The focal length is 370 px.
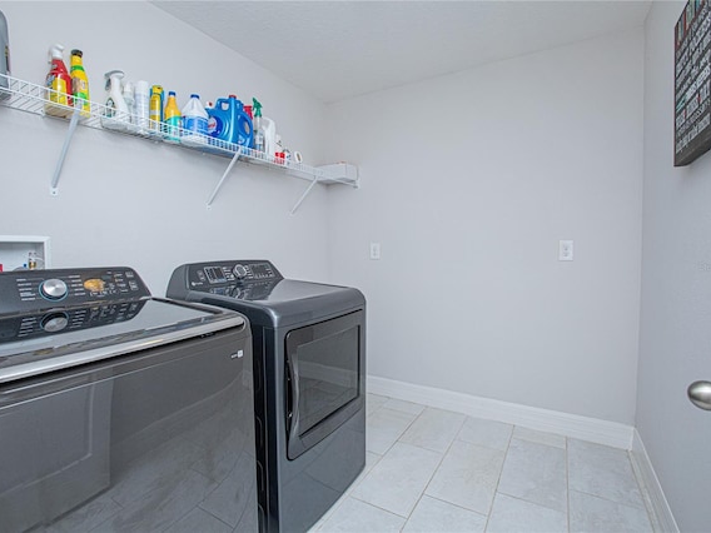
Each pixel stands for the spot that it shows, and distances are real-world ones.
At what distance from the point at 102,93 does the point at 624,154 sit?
2597 mm

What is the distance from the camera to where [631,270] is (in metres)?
2.09

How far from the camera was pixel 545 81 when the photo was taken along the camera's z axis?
7.39 ft

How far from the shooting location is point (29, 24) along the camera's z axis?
1.29 metres

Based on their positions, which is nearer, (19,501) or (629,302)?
(19,501)

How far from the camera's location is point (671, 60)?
5.09ft

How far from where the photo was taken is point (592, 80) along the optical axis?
214 cm

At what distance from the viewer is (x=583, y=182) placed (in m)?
2.17

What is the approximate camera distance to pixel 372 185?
112 inches

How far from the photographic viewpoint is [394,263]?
278cm

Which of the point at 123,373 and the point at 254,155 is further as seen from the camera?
the point at 254,155

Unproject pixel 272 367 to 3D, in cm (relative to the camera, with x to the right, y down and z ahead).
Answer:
(-30, 37, 133)

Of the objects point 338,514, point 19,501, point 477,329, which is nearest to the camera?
point 19,501

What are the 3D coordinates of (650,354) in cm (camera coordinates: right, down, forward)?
(142, 43, 183)

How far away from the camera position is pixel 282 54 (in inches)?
87.0

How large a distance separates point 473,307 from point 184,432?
2.00 metres

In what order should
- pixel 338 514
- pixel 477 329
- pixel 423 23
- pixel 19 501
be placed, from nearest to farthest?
pixel 19 501 → pixel 338 514 → pixel 423 23 → pixel 477 329

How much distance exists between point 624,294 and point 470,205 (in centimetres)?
100

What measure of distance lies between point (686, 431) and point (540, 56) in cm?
206

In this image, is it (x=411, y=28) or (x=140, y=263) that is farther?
(x=411, y=28)

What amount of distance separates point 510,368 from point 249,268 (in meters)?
1.76

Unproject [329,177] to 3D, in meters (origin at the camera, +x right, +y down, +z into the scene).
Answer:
(-0.19, -0.64, 2.65)

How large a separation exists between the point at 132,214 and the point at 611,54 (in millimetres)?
2630
